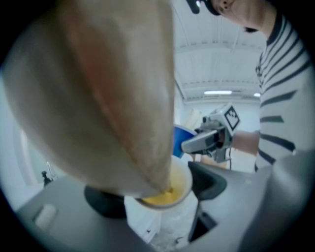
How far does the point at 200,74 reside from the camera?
2.02 metres

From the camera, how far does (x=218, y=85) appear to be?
215.0 centimetres

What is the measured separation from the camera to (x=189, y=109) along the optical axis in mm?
3881

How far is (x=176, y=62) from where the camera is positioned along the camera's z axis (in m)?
1.67

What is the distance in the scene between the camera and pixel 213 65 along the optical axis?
1504mm

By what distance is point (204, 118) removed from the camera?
0.20 meters

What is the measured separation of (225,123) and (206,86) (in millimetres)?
3169

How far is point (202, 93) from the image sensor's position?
3.22 meters

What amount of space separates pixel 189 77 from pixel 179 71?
0.48 m

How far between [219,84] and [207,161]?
2762mm

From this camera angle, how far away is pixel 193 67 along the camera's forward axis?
1757 mm

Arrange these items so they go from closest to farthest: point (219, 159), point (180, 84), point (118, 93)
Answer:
1. point (118, 93)
2. point (219, 159)
3. point (180, 84)

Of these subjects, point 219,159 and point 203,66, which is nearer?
point 219,159

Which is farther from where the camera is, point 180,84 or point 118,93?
point 180,84

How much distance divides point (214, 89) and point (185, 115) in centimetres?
192.3

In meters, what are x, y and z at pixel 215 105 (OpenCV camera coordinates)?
(2.958, -1.030, 3.204)

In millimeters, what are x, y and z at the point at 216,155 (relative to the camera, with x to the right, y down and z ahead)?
(163, 84, 165)
